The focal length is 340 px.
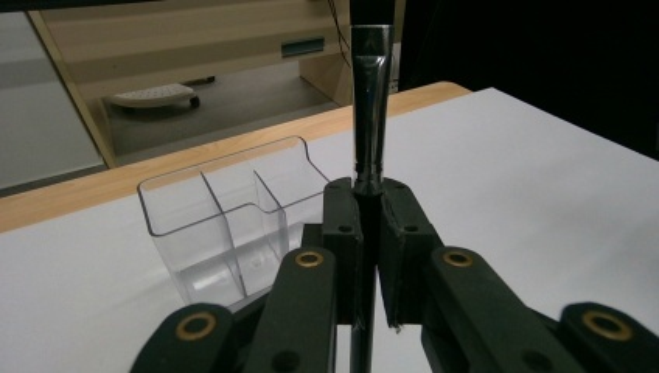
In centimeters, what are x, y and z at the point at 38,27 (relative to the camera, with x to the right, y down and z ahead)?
(-88.2, -48.1, 101.3)

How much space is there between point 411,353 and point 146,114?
1.918 m

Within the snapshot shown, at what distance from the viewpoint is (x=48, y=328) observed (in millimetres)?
254

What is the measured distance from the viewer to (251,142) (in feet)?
1.634

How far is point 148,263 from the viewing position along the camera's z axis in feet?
0.993

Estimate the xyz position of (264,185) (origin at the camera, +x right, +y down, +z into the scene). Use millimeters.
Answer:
(-51, -1, 264)

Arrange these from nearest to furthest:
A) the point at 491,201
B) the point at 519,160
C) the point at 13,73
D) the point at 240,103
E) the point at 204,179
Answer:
the point at 204,179 → the point at 491,201 → the point at 519,160 → the point at 13,73 → the point at 240,103

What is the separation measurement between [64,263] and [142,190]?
14.8 cm

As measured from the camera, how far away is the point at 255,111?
1828 mm

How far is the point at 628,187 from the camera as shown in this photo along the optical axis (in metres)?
0.401

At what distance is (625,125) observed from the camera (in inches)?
38.95

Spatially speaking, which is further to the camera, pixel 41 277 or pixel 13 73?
pixel 13 73

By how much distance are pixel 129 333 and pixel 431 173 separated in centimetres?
34.5

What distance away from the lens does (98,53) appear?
44.86 inches

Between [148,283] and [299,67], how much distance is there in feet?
6.876

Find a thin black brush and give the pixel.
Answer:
[370, 115]

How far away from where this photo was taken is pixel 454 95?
2.107 ft

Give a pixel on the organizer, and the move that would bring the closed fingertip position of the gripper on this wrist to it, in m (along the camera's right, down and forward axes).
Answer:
(224, 224), offset (-0.078, 0.017, 0.105)

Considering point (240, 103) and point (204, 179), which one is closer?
point (204, 179)
